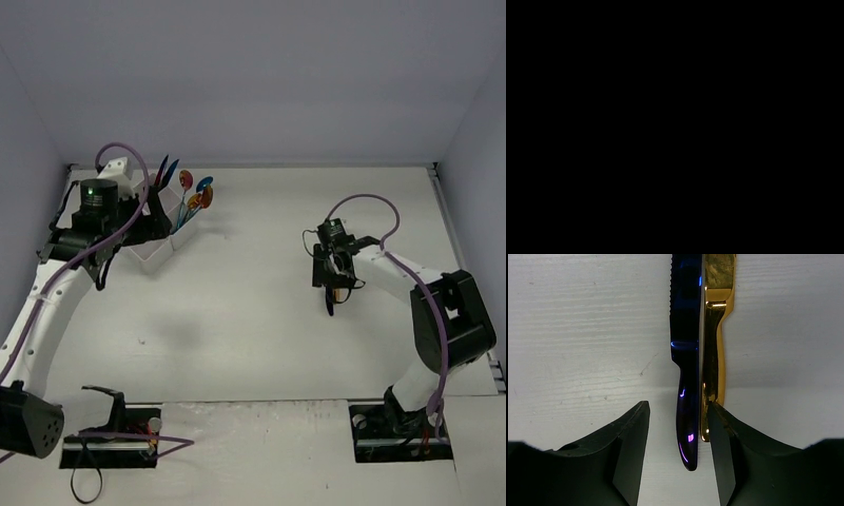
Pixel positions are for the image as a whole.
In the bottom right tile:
1. How far is the gold knife near (718, 325) from where the picture was taken? Use m.
~0.141 m
2. How far does the spot at (576, 305) lie from the point of view of this shot? Use m.
~0.142 m
3. Pick the farther one: the spot at (543, 403) or the blue knife near (686, 325).
the spot at (543, 403)
4. closer to camera: the spot at (625, 480) or the spot at (713, 371)?
the spot at (625, 480)
5. So how far away from us is the spot at (541, 305) in this picture? Use m.
~0.143 m
6. depth from camera for the spot at (632, 348)
Use m.
~0.153 m
